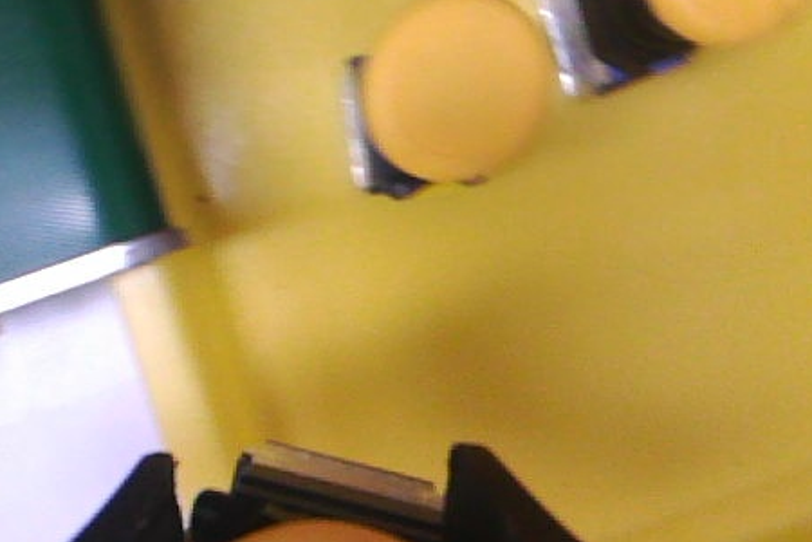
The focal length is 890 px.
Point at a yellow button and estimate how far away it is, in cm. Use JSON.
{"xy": [457, 76], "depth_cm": 17.5}
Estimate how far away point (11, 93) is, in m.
0.18
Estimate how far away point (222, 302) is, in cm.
25.0
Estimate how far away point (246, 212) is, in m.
0.25
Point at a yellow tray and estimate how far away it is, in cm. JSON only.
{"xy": [650, 315], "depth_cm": 25.8}
